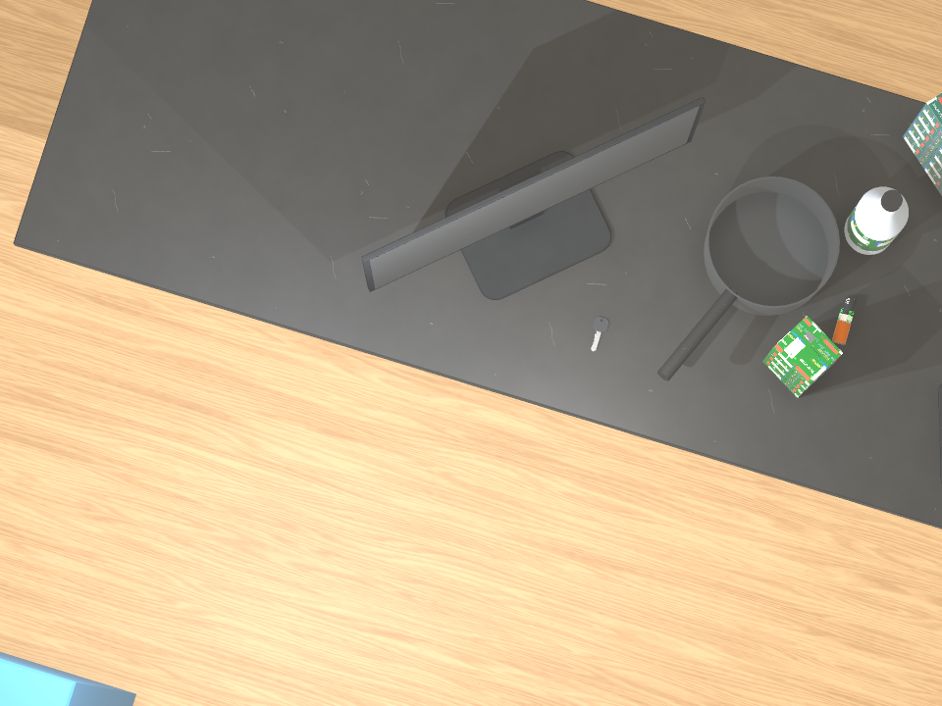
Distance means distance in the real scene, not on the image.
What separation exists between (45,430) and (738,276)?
1374mm

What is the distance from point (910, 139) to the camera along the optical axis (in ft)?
17.896

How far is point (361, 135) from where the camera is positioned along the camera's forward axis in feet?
18.010

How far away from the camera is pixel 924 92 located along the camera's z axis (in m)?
6.244

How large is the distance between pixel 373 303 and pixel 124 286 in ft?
2.861

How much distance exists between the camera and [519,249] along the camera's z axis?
5460 millimetres

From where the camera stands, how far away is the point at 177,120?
5.492 metres

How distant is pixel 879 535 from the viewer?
6.156 meters

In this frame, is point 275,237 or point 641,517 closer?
point 275,237

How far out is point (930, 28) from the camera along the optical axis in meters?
6.257

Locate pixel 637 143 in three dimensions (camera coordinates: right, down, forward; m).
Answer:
(0.239, -0.301, 5.128)

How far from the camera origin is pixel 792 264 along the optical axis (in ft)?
17.925

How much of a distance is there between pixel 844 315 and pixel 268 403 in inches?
46.92

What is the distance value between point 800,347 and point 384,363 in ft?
3.708

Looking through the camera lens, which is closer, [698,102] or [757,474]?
[698,102]

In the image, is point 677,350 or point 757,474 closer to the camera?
point 677,350

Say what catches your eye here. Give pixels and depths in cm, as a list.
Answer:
- box (802, 356): 525.4 cm
- battery (844, 321): 543.7 cm

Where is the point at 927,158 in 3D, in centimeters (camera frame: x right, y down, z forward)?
(69.4, -29.6, 541.6)
